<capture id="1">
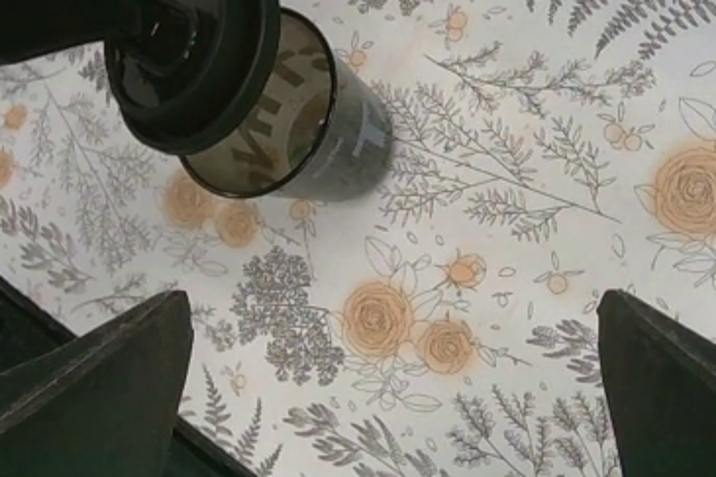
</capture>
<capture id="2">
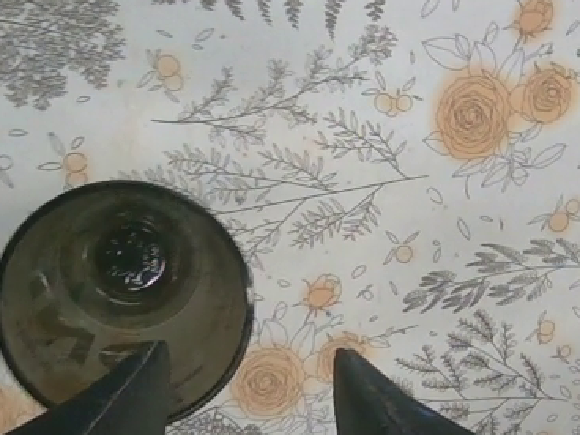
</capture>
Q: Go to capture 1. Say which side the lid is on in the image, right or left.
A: Left
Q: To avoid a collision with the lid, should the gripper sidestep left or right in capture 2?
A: Right
